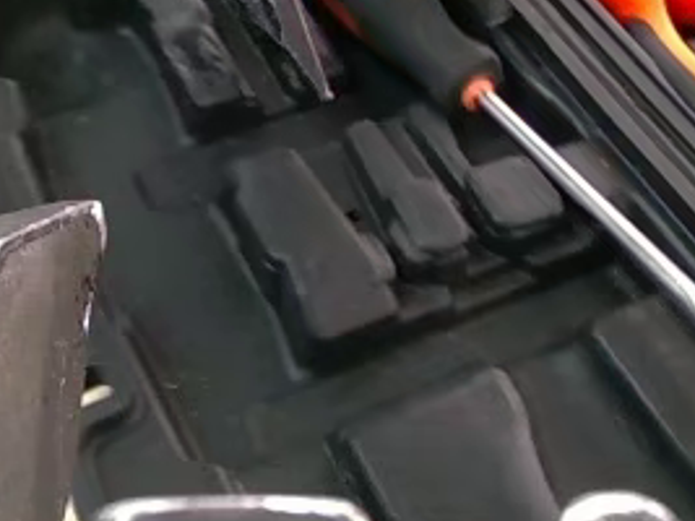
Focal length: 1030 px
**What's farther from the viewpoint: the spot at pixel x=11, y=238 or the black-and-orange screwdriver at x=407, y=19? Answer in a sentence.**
The black-and-orange screwdriver at x=407, y=19 is more distant.

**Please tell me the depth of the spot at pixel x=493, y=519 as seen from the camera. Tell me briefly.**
Around 0.191m.

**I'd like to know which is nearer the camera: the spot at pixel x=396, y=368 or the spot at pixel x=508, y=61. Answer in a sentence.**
The nearer one is the spot at pixel x=396, y=368.

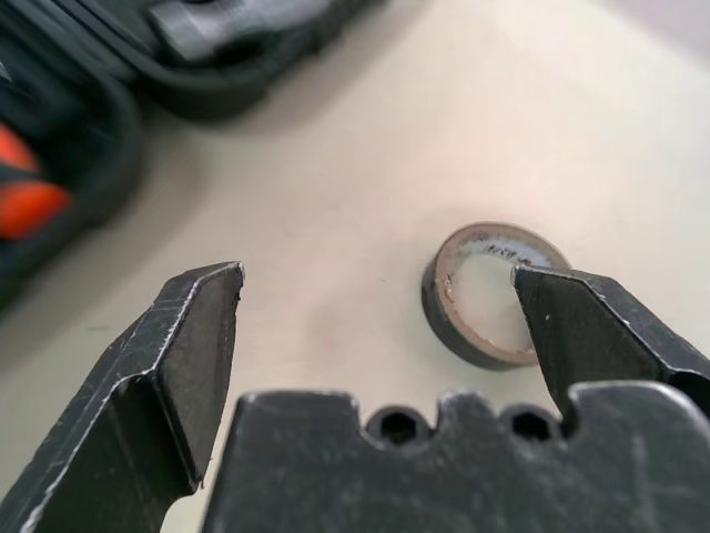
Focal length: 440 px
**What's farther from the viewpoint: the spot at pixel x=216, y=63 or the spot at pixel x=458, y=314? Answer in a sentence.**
The spot at pixel x=216, y=63 is more distant.

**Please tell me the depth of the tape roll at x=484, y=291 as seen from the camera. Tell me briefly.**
Around 0.151m.

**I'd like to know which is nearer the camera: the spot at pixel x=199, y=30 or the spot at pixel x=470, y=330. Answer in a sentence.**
The nearer one is the spot at pixel x=470, y=330.

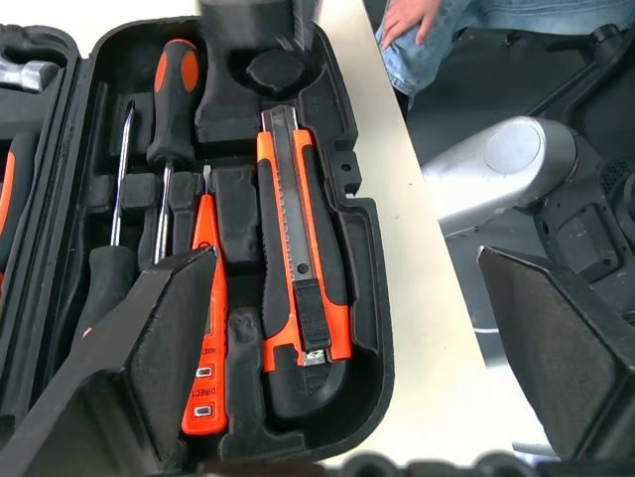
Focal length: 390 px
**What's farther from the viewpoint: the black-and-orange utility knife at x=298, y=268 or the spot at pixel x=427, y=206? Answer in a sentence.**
The spot at pixel x=427, y=206 is more distant.

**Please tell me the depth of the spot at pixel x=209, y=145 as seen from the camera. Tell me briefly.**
Around 0.215m.

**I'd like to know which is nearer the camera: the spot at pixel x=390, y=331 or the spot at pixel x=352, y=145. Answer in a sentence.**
The nearer one is the spot at pixel x=390, y=331.

